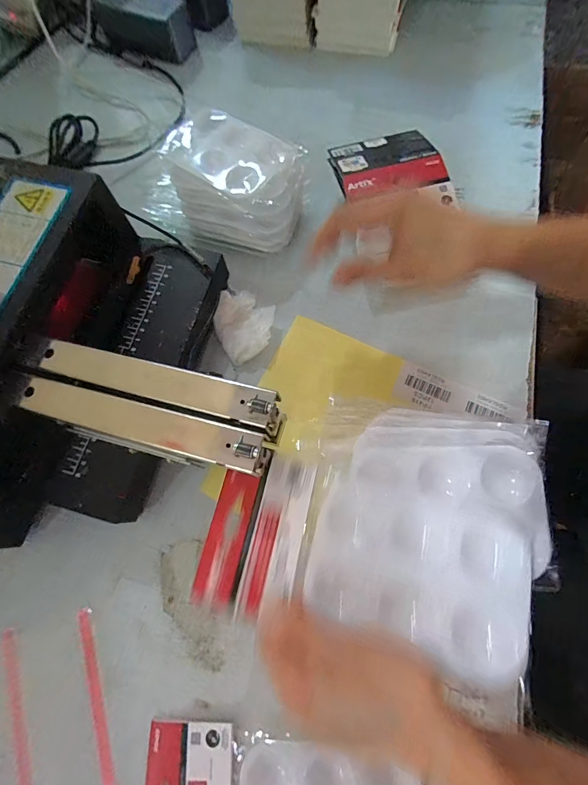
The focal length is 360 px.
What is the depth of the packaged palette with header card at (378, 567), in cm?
22.7
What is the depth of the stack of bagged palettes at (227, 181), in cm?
39.4
